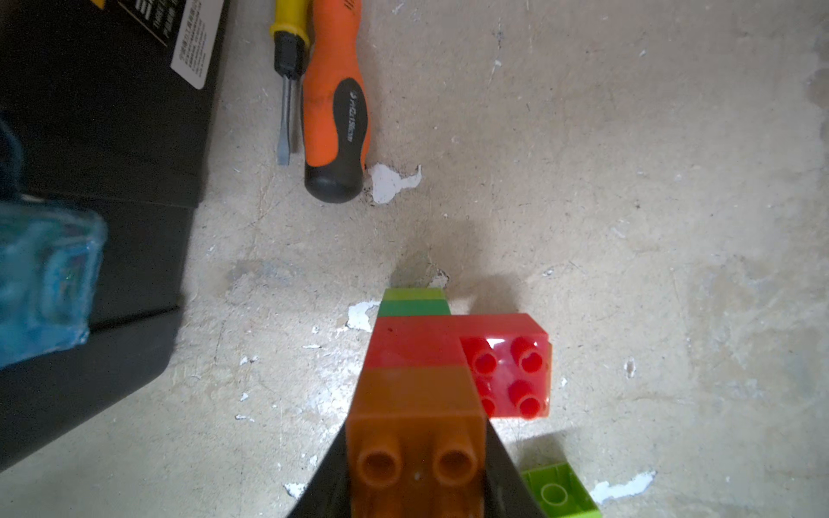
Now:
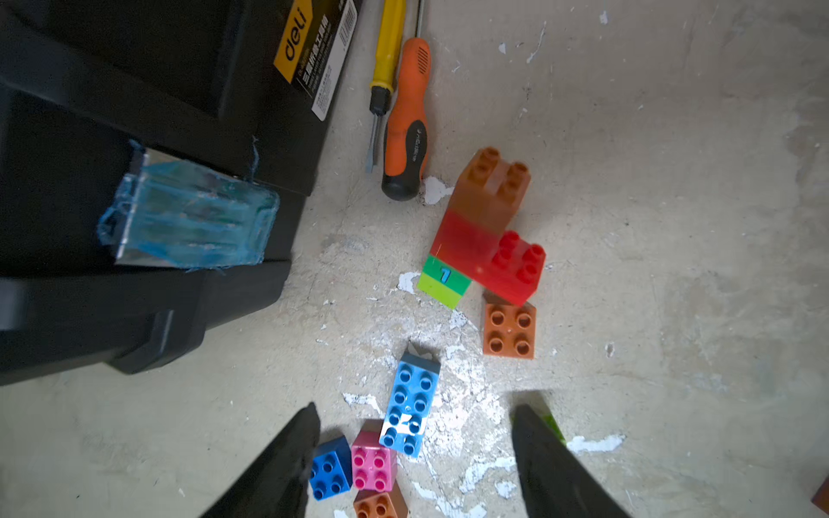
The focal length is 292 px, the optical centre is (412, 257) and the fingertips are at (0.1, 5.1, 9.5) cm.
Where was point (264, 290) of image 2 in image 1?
[129, 368]
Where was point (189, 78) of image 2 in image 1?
out of view
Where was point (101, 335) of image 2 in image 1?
out of view
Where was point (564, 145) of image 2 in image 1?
[552, 108]
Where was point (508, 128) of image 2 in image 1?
[478, 89]
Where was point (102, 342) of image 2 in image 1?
out of view
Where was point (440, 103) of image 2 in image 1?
[380, 57]
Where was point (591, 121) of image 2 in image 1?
[584, 75]
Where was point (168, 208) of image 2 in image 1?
out of view
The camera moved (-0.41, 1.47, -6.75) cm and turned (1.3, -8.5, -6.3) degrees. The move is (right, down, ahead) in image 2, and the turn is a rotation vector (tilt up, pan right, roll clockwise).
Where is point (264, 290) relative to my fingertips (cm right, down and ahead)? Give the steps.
Match in image 1: (129, 368)
Lens distortion: small
With the camera's turn undone = (129, 368) rotated by (-1.3, 8.5, 6.3) degrees = (192, 336)
Parallax in x = 192 - 264 = -72 px
Pixels from centre = 192 - 412 = -220 px
Depth = (focal length * move right - pixels from centre * move ahead) / parallax = (292 * (-0.41) - (-220) * (-6.75)) / (-72) = (-119.72 - 1485) / (-72) = -1604.72 / (-72) = 22.3 cm
Right of the camera ~ -11.4 cm
Down from the camera ~ 2.3 cm
Offset = (right, down, depth) - fingertips = (-11.4, 2.3, 22.3) - (0.1, 5.1, 9.5) = (-11.5, -2.8, 12.8) cm
Between the fingers? no
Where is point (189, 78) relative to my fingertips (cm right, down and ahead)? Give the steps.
Match in image 1: out of view, so can't triangulate
Depth ~ 12.3 cm
Right of the camera ~ -9.4 cm
Down from the camera ~ -7.1 cm
Offset = (right, down, depth) - fingertips = (-9.4, -7.1, 12.3) - (0.1, 5.1, 9.5) = (-9.5, -12.2, 2.8) cm
Between the fingers? no
